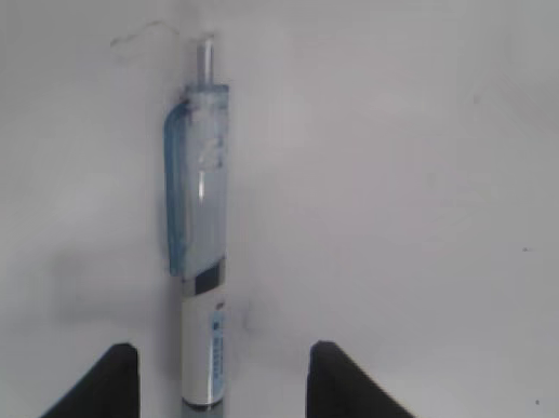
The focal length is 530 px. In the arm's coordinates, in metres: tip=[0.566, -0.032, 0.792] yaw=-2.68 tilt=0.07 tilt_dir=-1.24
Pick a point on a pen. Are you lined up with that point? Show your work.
Pen: at (196, 129)
Where the gripper would land: (222, 339)
Error right in the image ≈ -0.006 m
Error up in the image ≈ 0.055 m
Image right, in the arm's axes = (cos(yaw), sin(yaw)) = (cos(-2.68), sin(-2.68)) = (-0.895, -0.445)
Image up, in the arm's axes = (-sin(yaw), cos(yaw)) = (0.445, -0.895)
Move = error right × image right + error up × image up = -0.006 × (-0.895, -0.445) + 0.055 × (0.445, -0.895) = (0.030, -0.047) m
Goal = tip + move = (0.566, -0.032) + (0.030, -0.047) = (0.596, -0.079) m
Distance to move = √(0.030² + (-0.047)²) = 0.056 m
Lined up (within 0.02 m)? 0.056 ≥ 0.02, so no
